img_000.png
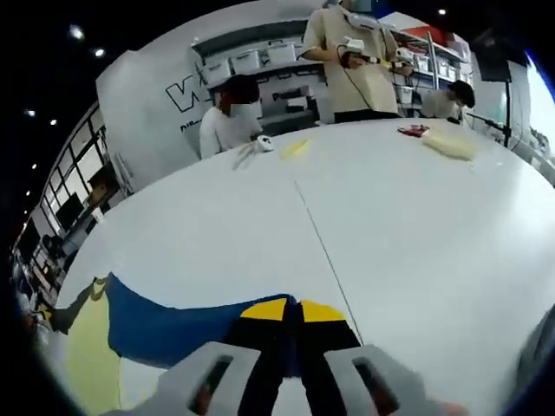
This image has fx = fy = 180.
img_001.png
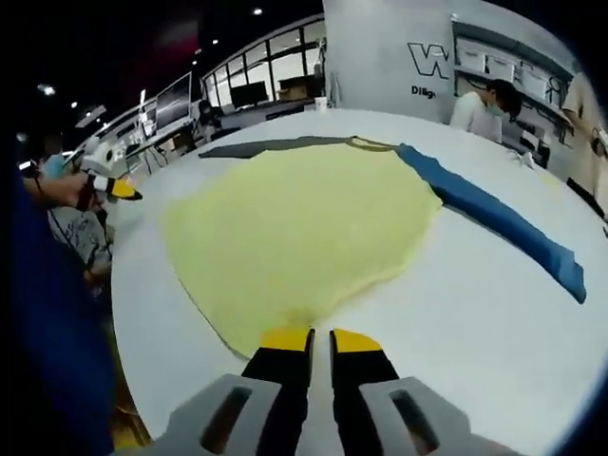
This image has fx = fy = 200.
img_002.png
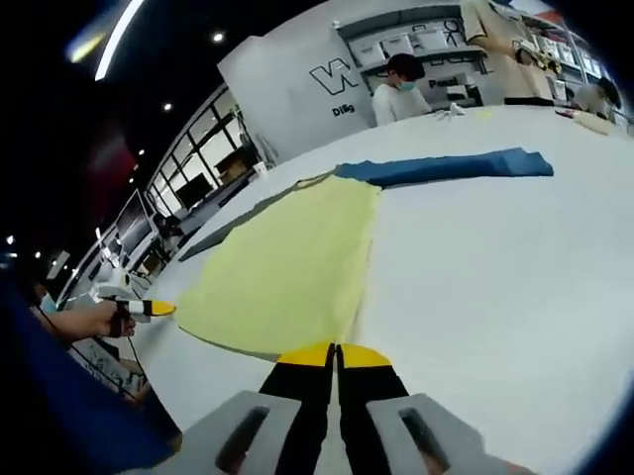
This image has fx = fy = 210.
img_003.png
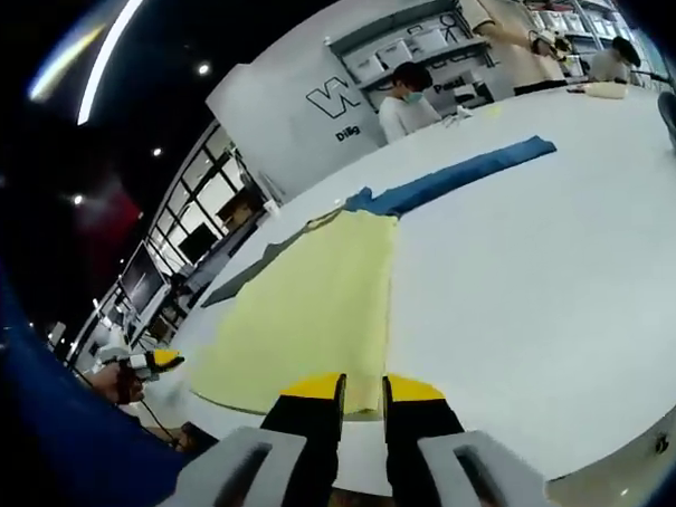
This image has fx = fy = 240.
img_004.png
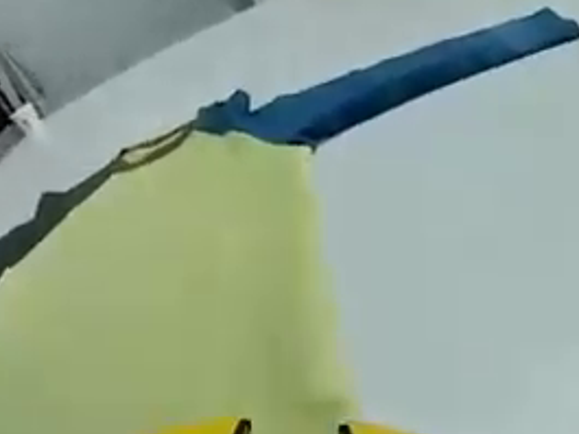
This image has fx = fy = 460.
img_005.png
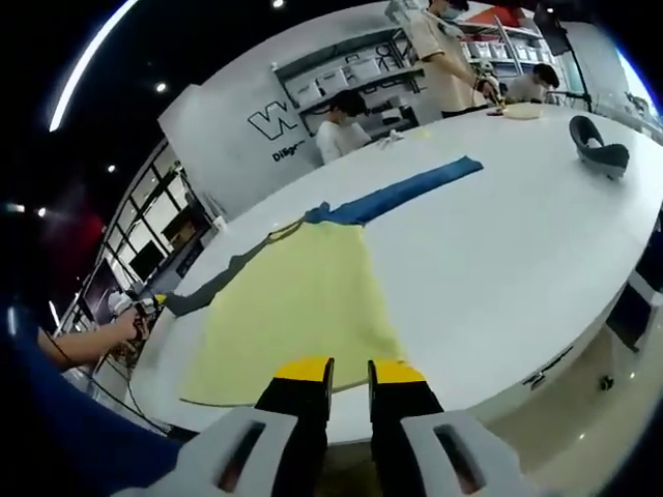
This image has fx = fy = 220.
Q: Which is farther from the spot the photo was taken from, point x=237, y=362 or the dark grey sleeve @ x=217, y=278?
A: the dark grey sleeve @ x=217, y=278
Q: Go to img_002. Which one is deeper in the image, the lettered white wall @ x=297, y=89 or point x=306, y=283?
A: the lettered white wall @ x=297, y=89
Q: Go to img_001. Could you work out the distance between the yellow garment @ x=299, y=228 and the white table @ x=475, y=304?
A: 18.5 centimetres
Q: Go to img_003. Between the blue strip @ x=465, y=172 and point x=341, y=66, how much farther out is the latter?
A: 182.1 centimetres
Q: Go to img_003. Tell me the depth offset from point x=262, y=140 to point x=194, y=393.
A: -241.4 centimetres
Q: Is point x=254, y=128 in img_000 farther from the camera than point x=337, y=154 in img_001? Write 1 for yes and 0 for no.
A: 1
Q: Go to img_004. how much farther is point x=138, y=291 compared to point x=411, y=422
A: 14.9 centimetres
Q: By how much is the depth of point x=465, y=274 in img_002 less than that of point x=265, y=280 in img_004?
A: 13.9 centimetres
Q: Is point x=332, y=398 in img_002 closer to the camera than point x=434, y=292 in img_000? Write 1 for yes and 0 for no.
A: 1
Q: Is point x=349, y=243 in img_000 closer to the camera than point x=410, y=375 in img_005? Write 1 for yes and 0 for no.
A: 0
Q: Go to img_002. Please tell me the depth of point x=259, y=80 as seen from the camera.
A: 205.9 centimetres
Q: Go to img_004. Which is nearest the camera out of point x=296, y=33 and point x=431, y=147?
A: point x=431, y=147
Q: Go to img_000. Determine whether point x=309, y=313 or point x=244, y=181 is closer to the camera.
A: point x=309, y=313
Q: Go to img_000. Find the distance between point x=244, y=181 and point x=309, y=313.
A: 40.4 centimetres
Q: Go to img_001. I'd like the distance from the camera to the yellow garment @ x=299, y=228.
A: 20.9 centimetres
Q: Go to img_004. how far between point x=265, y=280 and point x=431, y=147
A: 15.2 centimetres
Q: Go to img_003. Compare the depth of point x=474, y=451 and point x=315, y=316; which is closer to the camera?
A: point x=474, y=451
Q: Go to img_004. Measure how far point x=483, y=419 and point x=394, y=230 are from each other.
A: 13.3 centimetres
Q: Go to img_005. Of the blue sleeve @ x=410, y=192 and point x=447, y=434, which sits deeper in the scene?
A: the blue sleeve @ x=410, y=192
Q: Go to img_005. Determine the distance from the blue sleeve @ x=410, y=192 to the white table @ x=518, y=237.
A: 23.5 centimetres
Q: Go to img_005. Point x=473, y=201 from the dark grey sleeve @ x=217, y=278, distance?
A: 64.1 centimetres
